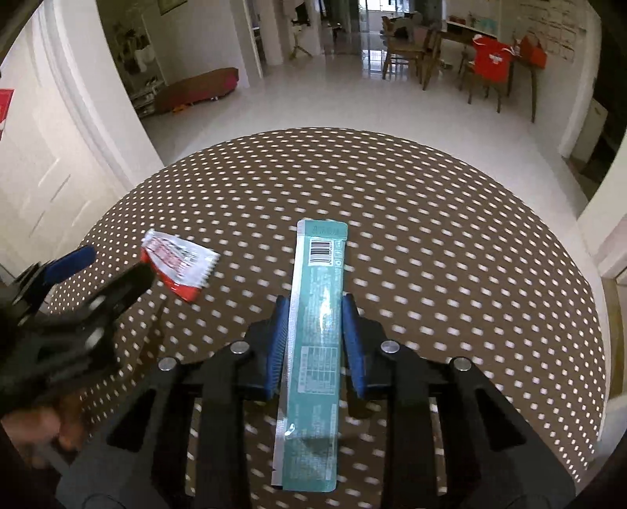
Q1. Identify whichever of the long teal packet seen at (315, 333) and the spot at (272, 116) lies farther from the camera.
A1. the spot at (272, 116)

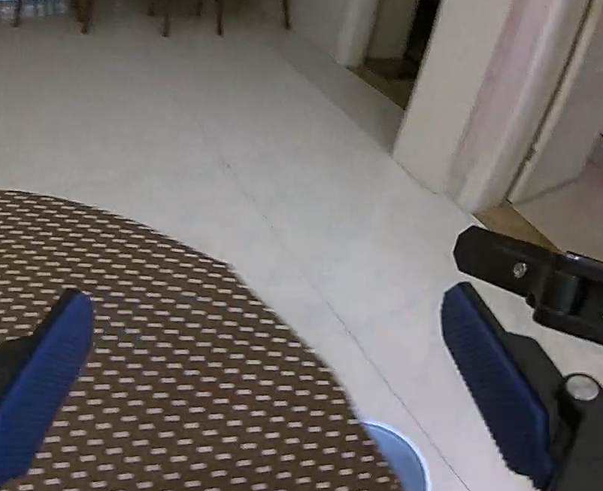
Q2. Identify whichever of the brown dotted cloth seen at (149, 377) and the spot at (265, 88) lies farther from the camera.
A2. the spot at (265, 88)

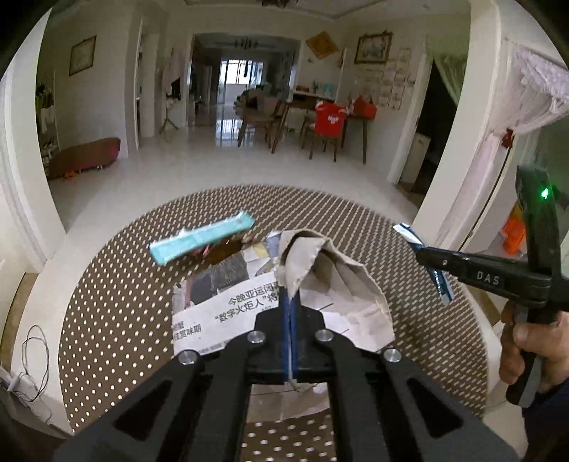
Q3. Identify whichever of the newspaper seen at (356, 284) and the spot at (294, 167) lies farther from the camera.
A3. the spot at (294, 167)

